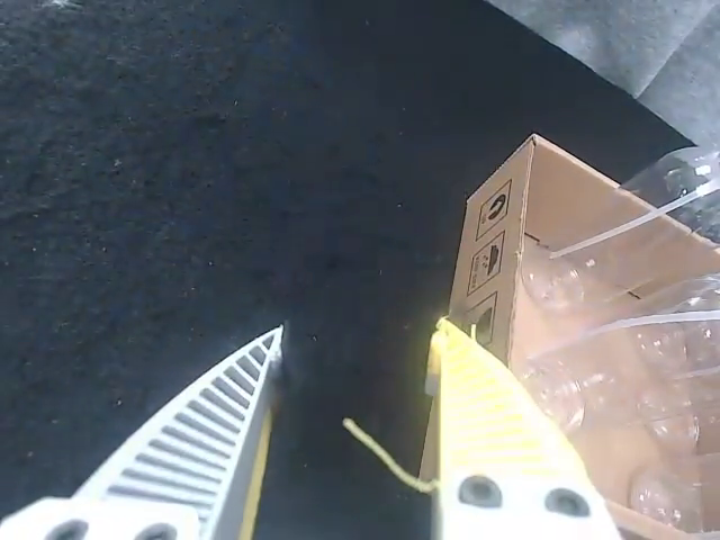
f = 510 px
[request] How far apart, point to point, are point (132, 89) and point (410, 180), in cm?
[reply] 13.5 cm
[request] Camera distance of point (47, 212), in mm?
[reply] 181 mm
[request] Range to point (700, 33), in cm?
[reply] 35.1 cm
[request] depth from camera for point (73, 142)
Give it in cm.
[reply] 19.8 cm
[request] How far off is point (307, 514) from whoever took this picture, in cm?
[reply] 16.9 cm
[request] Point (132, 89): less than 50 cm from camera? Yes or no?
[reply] yes
